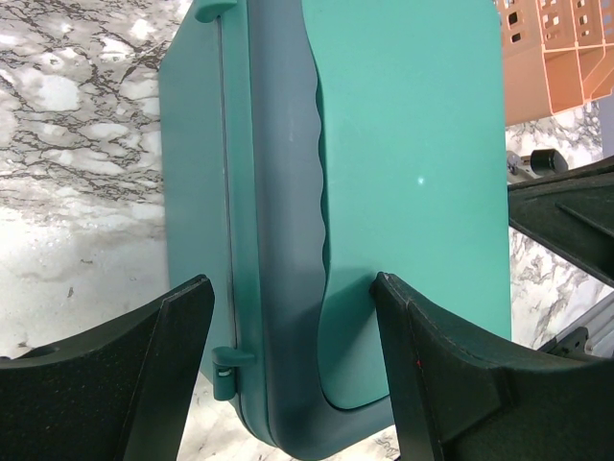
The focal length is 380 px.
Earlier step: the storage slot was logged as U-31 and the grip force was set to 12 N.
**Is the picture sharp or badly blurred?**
Mostly sharp.

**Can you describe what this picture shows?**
Black gripper fingers are at a green, box-like case with a lighter green panel, above a white and grey marbled surface, with an orange basket in the top right corner.

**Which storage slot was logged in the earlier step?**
The storage slot was logged as U-31.

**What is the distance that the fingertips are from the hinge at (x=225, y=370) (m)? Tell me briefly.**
Approximately 0.041 meters.

